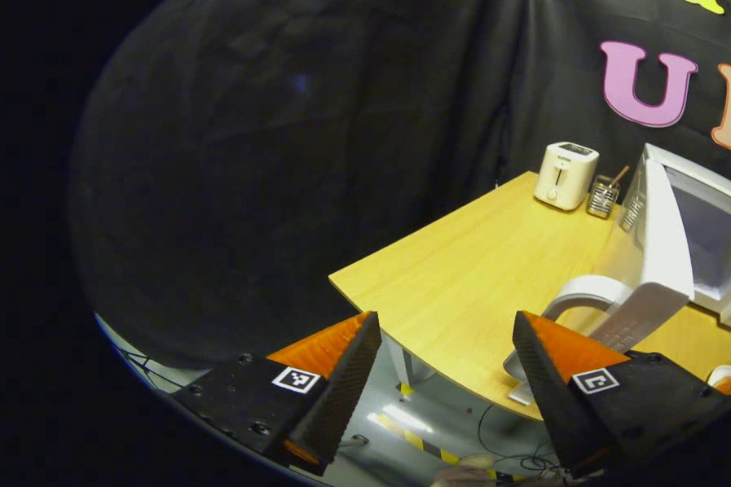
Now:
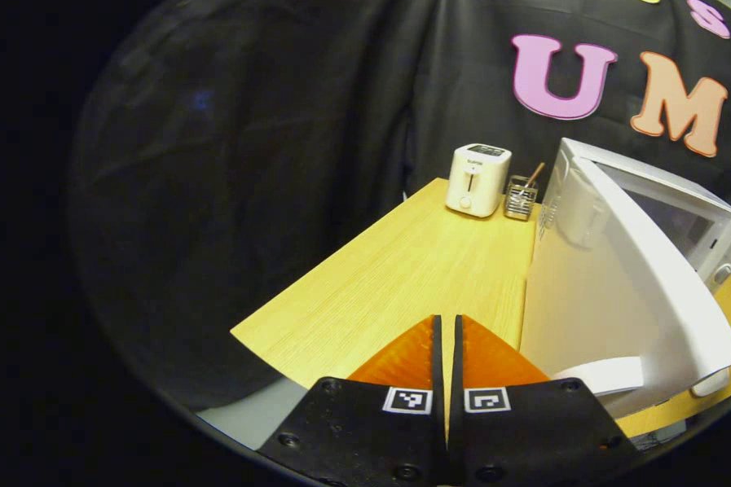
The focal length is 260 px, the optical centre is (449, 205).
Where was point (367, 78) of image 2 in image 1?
[469, 74]
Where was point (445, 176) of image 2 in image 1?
[536, 169]
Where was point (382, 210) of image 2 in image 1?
[475, 194]
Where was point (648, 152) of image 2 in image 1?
[727, 166]
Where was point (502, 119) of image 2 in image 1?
[593, 121]
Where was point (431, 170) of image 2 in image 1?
[524, 163]
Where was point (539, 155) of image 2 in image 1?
[625, 159]
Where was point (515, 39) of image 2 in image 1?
[603, 45]
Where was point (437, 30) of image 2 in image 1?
[531, 32]
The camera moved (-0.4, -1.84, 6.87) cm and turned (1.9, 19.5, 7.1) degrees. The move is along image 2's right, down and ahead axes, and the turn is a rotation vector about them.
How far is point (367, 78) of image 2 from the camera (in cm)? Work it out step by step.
Same point in image 1: (469, 74)
Lens distortion: too large to triangulate
Depth by eye ~ 61.7 cm
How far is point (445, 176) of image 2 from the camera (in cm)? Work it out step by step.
Same point in image 1: (536, 169)
Lens distortion: small
With the camera's turn undone = (536, 169) rotated by (-1.9, -19.5, -7.1) degrees = (440, 175)
Parallax in x = 440 - 445 = -5 px, too small to triangulate
Depth by eye ~ 89.9 cm
